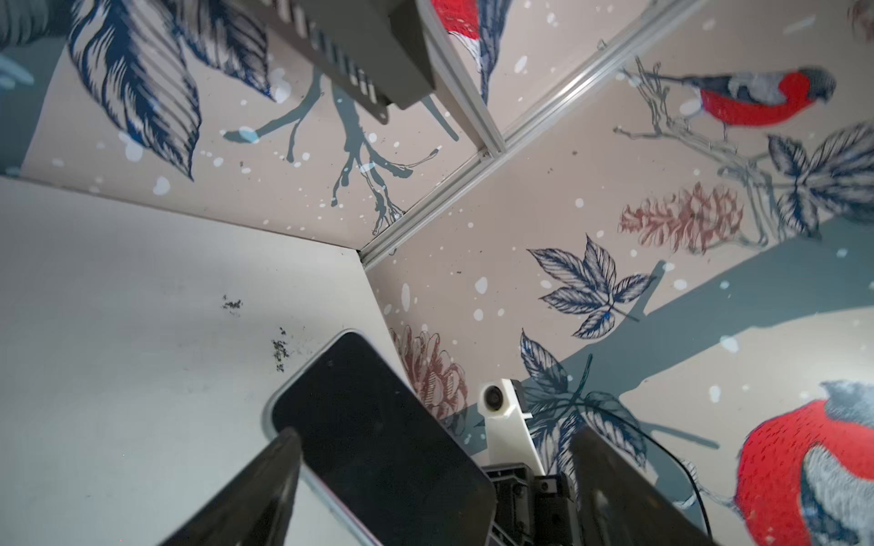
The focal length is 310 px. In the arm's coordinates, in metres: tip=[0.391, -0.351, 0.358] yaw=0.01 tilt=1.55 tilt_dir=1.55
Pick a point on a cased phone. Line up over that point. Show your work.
Cased phone: at (378, 449)
Where the gripper would land: below the image
Offset right in the image ≈ 0.033 m
Offset up in the image ≈ 0.040 m
Image right, in the arm's axes = (cos(yaw), sin(yaw)) = (cos(0.01), sin(0.01)) = (1.000, 0.010)
Image up, in the arm's axes = (-sin(yaw), cos(yaw)) = (-0.010, 1.000)
Move = offset right * image right + offset up * image up = 0.033 * (1.000, 0.010) + 0.040 * (-0.010, 1.000) = (0.033, 0.040) m
Target = tip + move = (0.391, -0.351) + (0.033, 0.040) = (0.424, -0.311) m
Distance to move = sqrt(0.033^2 + 0.040^2) = 0.052 m
Lined up to begin with (within 0.02 m)? 0.052 >= 0.02, so no
